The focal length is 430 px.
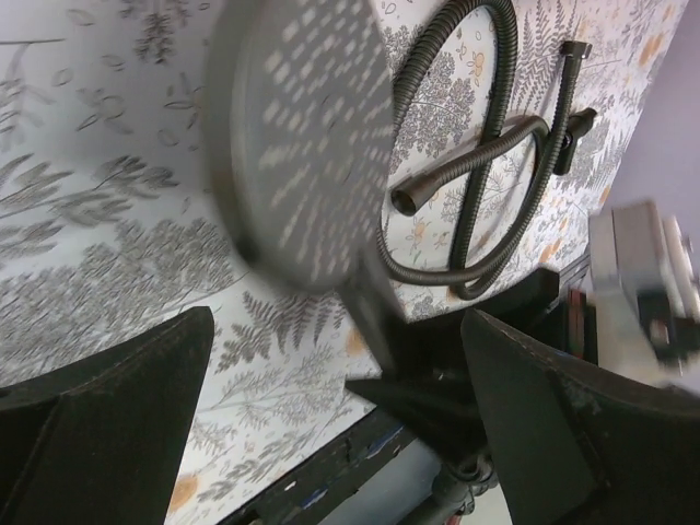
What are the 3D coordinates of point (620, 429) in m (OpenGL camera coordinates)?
(0.044, -0.025, -0.066)

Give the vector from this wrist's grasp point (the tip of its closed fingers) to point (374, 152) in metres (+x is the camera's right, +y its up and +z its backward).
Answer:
(0.014, 0.062, -0.016)

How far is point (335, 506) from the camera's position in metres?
0.474

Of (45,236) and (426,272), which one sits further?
(426,272)

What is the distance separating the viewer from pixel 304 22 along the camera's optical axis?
4.59 inches

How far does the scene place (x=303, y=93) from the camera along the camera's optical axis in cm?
12.2

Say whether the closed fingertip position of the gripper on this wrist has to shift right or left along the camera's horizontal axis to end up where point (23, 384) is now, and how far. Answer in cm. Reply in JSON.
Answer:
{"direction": "left", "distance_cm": 6.0}

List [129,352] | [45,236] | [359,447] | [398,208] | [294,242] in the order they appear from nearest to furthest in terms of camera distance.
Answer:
[129,352], [294,242], [45,236], [398,208], [359,447]

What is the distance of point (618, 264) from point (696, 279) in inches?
0.88

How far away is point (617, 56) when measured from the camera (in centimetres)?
50.6

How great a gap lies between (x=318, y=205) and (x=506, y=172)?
341 millimetres

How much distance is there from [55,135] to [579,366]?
17.8 centimetres

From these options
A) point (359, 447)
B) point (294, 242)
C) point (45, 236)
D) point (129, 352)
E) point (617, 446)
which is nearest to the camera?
point (617, 446)

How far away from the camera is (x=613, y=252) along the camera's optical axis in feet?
0.508

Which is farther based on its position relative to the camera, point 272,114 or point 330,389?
point 330,389

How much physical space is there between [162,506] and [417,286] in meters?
0.306

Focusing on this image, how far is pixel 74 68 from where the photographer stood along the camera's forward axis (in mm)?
146

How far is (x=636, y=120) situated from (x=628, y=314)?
709 millimetres

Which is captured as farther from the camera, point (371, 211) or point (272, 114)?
point (371, 211)

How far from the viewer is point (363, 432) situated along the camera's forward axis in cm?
44.9

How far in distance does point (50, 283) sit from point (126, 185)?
0.049 m

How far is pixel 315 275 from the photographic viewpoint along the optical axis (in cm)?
14.8

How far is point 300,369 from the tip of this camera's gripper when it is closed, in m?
0.179

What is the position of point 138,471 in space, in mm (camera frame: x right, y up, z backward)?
(-47, -47, -98)

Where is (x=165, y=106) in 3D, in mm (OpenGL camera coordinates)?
(-71, 65, -173)

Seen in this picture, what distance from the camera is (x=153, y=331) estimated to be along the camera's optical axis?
0.382 feet

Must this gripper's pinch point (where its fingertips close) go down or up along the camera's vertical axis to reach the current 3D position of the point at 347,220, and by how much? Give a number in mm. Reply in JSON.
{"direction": "up", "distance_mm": 35}
